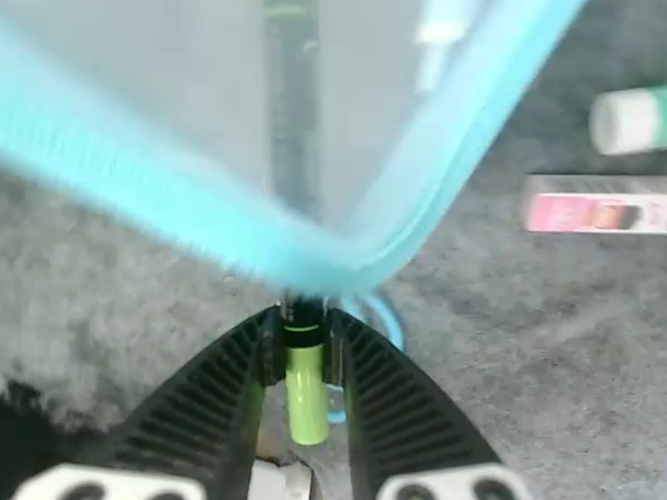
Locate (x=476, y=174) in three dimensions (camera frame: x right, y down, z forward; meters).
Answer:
(0.053, -0.028, 0.186)

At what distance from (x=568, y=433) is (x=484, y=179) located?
15.2 cm

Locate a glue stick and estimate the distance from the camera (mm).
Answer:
[637,116], 157 mm

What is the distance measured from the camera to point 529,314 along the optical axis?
21.7 centimetres

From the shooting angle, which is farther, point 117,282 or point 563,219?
point 117,282

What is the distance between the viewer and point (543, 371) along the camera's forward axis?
23.4cm

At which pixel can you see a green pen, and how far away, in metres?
[303, 394], 0.135 metres

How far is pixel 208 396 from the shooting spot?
0.097 metres

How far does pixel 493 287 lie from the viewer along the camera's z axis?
8.33 inches

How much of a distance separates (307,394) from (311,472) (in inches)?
6.39

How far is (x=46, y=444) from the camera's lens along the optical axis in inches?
10.06

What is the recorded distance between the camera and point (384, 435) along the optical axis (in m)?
0.091

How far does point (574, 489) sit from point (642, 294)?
137 millimetres

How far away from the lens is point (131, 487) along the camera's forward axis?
0.074m

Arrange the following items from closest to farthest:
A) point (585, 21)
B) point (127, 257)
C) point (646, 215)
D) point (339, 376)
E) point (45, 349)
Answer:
point (339, 376), point (585, 21), point (646, 215), point (127, 257), point (45, 349)

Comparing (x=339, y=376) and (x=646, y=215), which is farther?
(x=646, y=215)

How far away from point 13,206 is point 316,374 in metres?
0.149

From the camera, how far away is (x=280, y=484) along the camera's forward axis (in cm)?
27.3

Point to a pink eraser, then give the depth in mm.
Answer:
(599, 207), 175 mm

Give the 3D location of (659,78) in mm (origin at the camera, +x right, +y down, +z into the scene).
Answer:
(107, -56, 164)
